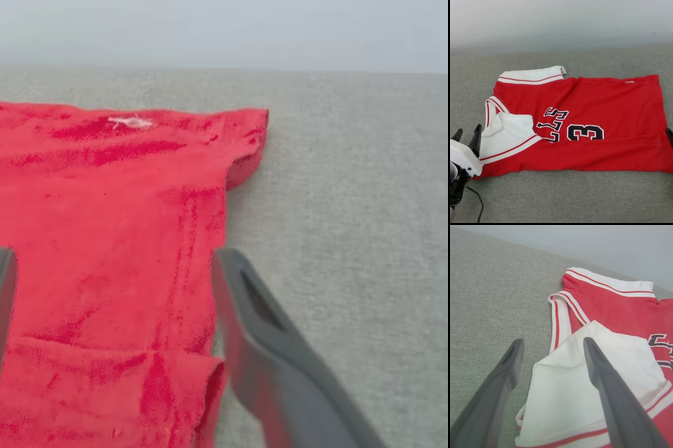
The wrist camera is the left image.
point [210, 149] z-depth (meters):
0.27
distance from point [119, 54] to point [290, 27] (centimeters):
18
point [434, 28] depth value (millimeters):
516
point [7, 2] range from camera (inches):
20
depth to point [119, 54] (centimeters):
54
